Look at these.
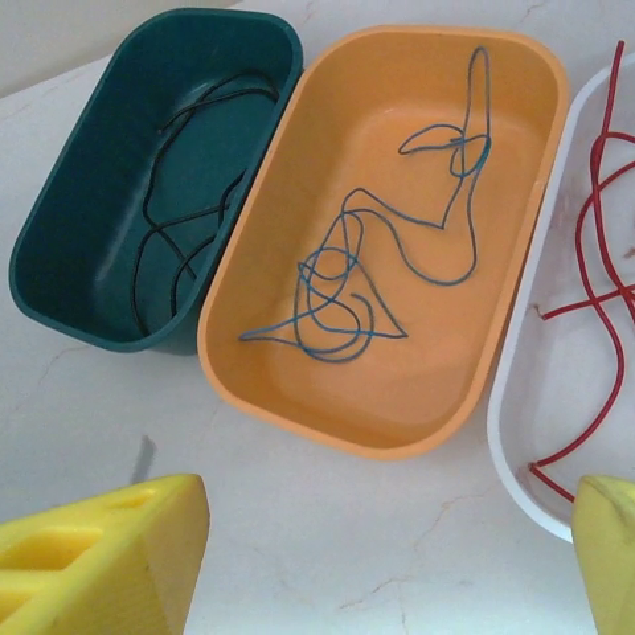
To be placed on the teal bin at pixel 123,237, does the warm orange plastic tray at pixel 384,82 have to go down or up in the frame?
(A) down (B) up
A
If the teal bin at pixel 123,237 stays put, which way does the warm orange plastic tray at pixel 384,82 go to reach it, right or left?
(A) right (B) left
B
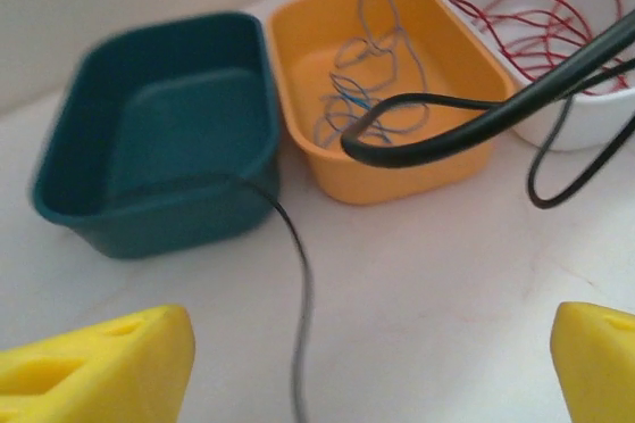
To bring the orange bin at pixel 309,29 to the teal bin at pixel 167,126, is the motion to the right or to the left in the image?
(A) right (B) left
B
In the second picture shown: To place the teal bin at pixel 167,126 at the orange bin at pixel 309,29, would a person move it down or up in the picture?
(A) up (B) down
A
